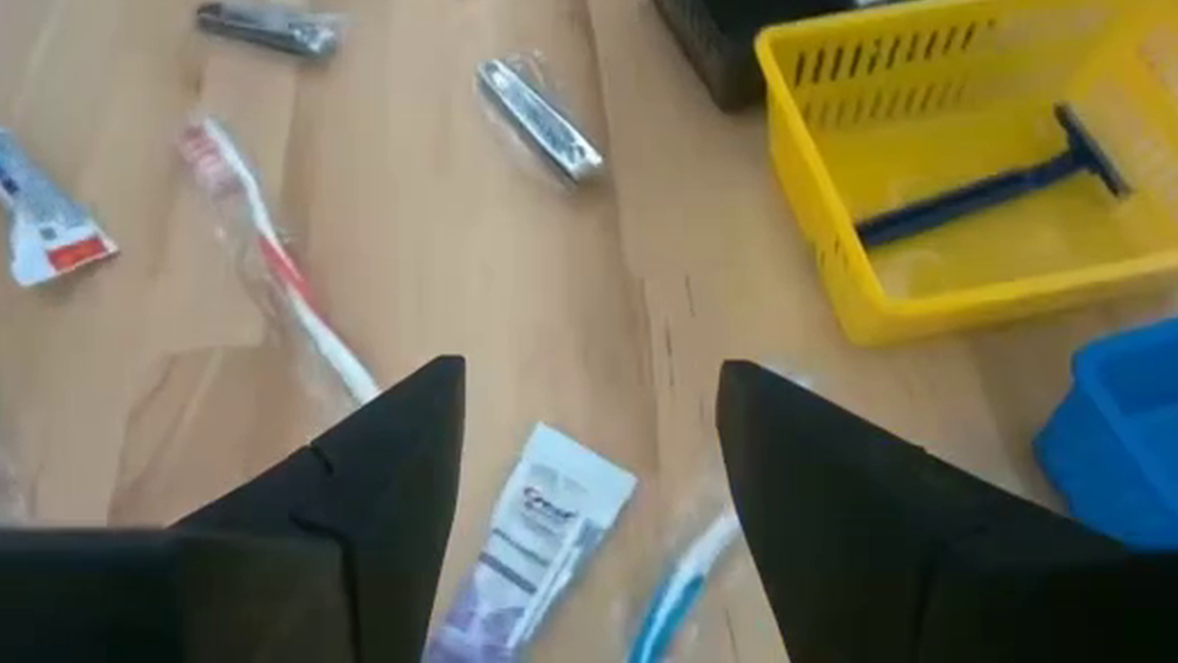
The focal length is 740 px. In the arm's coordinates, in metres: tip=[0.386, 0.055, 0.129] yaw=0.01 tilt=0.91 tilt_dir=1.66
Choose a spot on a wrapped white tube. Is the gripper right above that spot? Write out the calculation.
Wrapped white tube: pixel (541, 512)
Going straight down, the gripper lands at: (612, 556)
Offset right in the image ~ -0.022 m
Offset up in the image ~ 0.011 m
Image right, in the arm's axes = (cos(yaw), sin(yaw)) = (cos(0.01), sin(0.01)) = (1.000, 0.010)
Image up, in the arm's axes = (-sin(yaw), cos(yaw)) = (-0.010, 1.000)
Move = offset right * image right + offset up * image up = -0.022 * (1.000, 0.010) + 0.011 * (-0.010, 1.000) = (-0.022, 0.011) m
Goal = tip + move = (0.386, 0.055) + (-0.022, 0.011) = (0.364, 0.066) m
Distance to move = sqrt((-0.022)**2 + 0.011**2) = 0.025 m
Lined up (within 0.02 m)? 0.025 >= 0.02, so no
